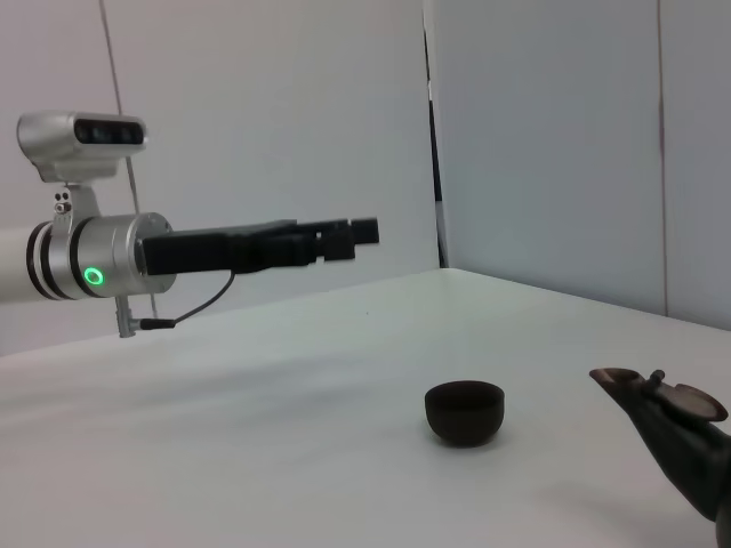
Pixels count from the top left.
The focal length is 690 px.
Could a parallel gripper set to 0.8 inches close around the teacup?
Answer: nope
